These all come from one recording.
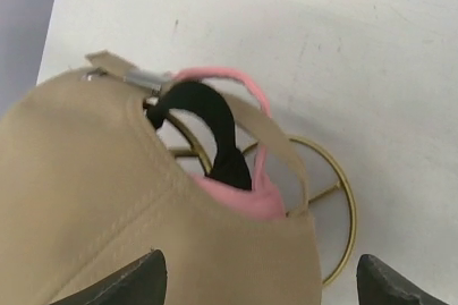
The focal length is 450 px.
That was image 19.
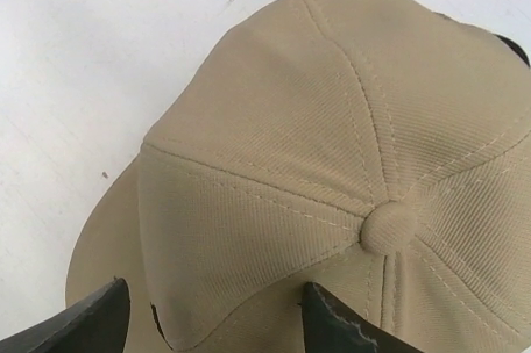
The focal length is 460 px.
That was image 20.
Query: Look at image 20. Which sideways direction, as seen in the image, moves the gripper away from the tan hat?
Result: left
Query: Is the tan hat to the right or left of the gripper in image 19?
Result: left
